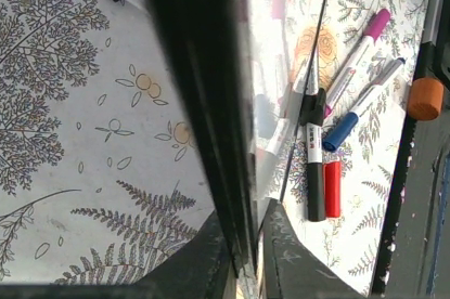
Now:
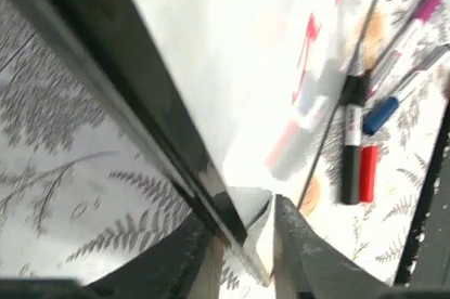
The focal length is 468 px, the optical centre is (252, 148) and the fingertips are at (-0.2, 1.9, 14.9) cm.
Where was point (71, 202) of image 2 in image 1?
[33, 242]
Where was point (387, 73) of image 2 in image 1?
[343, 90]
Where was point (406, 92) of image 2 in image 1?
[363, 107]
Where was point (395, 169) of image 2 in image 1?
[360, 182]
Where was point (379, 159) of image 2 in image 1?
[344, 174]
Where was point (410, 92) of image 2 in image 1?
[368, 106]
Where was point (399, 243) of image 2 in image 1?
[371, 254]
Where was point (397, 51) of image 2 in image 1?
[351, 68]
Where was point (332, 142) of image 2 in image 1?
[295, 161]
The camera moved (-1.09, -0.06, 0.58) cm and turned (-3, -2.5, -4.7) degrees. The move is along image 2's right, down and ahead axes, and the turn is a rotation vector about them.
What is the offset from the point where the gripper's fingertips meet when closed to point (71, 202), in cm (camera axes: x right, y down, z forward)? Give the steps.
In image 1: (33, 242)
Lens distortion: small
Without the rotation = (33, 242) rotated by (3, 2.5, 4.7) degrees = (53, 198)
Disparity in x = 53 - 71 = -18 px
Pixels from centre = 53 - 252 = -199 px
Depth = (focal length * move right - pixels from centre * move ahead) / disparity = (468 * (-1.09) - (-199) * 0.58) / (-18) = (-510.12 - (-115.42)) / (-18) = -394.7 / (-18) = 21.9 cm
Right of the camera = (x - centre x) * depth / focal length = (71 - 252) * 21.9 / 468 = -8.5 cm
Down from the camera = (y - centre y) * depth / focal length = (202 - 148) * 21.9 / 468 = 2.5 cm
Offset = (right, down, depth) - fingertips = (-8.5, 2.5, 21.9) - (-0.2, 1.9, 14.9) = (-8.3, 0.6, 7.0) cm
Between the fingers? no
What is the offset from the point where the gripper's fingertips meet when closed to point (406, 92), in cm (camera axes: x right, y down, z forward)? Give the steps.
In image 1: (363, 107)
Lens distortion: small
Without the rotation = (363, 107) rotated by (3, 2.5, 4.7) degrees = (390, 92)
Disparity in x = 390 - 406 = -16 px
Pixels from centre = 390 - 252 = 138 px
Depth = (focal length * move right - pixels from centre * move ahead) / disparity = (468 * (-1.09) - 138 * 0.58) / (-16) = (-510.12 - 80.04) / (-16) = -590.16 / (-16) = 36.9 cm
Right of the camera = (x - centre x) * depth / focal length = (406 - 252) * 36.9 / 468 = 12.1 cm
Down from the camera = (y - centre y) * depth / focal length = (92 - 148) * 36.9 / 468 = -4.4 cm
Offset = (right, down, depth) - fingertips = (12.1, -4.4, 36.9) - (-0.2, 1.9, 14.9) = (12.3, -6.3, 22.0) cm
Between the fingers? no
